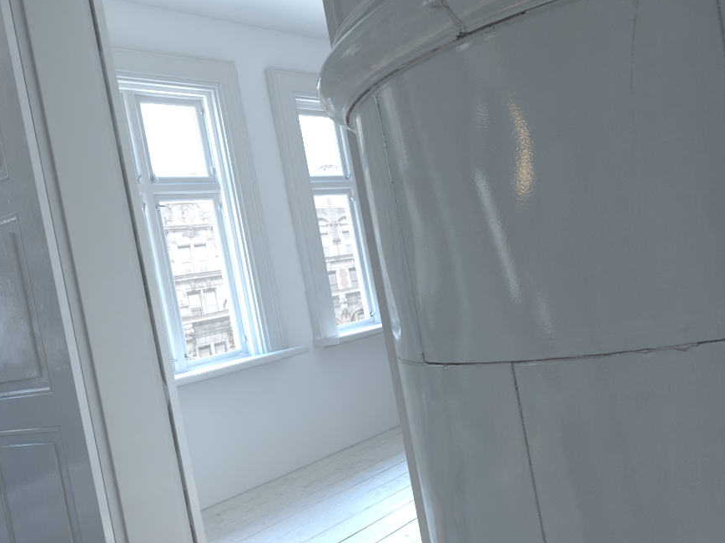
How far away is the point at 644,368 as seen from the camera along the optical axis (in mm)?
641

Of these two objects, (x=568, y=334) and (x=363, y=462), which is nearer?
(x=568, y=334)

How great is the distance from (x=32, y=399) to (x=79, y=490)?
0.36 m

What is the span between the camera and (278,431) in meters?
4.48

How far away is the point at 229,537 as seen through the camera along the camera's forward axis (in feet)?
11.2

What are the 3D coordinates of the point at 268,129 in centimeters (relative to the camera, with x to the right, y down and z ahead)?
(-60, -91, 480)

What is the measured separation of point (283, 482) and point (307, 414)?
0.52 meters

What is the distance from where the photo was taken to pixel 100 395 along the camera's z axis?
247 centimetres

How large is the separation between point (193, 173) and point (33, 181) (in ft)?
6.58

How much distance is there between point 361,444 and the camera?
4916mm

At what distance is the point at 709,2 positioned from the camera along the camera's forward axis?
0.62 meters

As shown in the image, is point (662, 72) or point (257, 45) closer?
point (662, 72)

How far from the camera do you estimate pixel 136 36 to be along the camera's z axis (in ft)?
13.7

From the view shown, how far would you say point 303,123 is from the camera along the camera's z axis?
5.17 m

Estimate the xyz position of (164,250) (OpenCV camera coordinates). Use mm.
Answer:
(-1098, -114, 4153)

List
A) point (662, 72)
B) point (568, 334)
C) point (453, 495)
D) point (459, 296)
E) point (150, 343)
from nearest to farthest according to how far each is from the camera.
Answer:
point (662, 72) < point (568, 334) < point (459, 296) < point (453, 495) < point (150, 343)

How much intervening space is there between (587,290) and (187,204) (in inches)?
154

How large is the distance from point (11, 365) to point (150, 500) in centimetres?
67

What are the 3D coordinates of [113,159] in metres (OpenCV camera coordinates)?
(-0.88, -0.39, 2.66)

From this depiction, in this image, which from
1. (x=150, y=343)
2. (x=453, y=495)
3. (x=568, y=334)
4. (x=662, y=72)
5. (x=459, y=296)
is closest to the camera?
(x=662, y=72)

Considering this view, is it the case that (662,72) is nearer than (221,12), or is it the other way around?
(662,72)

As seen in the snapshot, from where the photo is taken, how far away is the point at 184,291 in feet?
13.9

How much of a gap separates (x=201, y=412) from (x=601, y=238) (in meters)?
3.71
